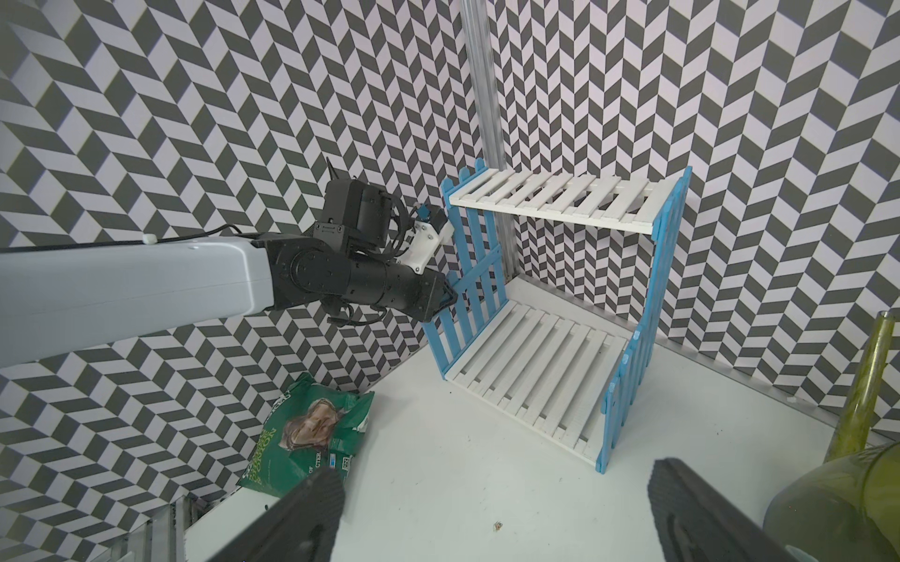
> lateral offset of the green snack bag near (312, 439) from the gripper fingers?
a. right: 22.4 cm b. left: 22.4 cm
b.
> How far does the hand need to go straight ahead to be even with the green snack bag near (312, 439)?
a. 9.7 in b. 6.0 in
a.
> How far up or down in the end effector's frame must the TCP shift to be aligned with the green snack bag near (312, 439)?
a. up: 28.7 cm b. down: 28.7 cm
b.
